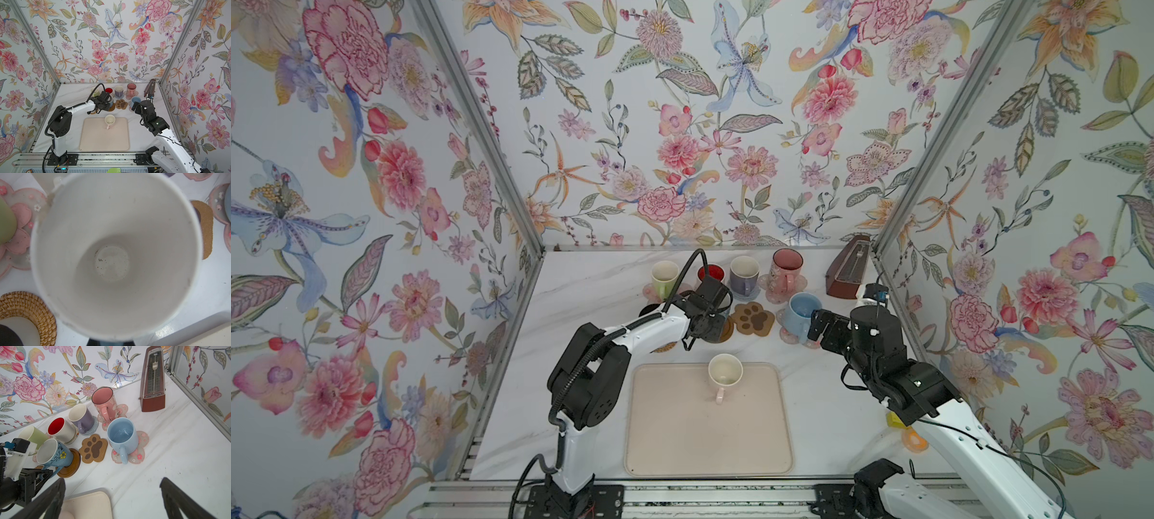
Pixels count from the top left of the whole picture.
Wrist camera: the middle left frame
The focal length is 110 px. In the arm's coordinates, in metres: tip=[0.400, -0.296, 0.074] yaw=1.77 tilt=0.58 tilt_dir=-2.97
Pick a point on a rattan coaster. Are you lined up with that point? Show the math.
Rattan coaster: at (18, 303)
Spot straight below the gripper: (108, 306)
Error right in the image: about -0.127 m
Error up in the image: about 0.006 m
Image right, in the arm's axes = (cos(yaw), sin(yaw)) = (cos(1.77), sin(1.77)) = (-0.198, 0.980)
Image up, in the arm's axes = (-sin(yaw), cos(yaw)) = (-0.980, -0.198)
Move = error right * image right + error up * image up = -0.127 * (-0.198, 0.980) + 0.006 * (-0.980, -0.198) = (0.019, -0.126) m
New position = tip + move = (0.400, -0.296) + (0.019, -0.126) = (0.419, -0.422) m
Length of the move = sqrt(0.019^2 + (-0.126)^2) = 0.127 m
Lined up (within 0.02 m)? 0.127 >= 0.02, so no
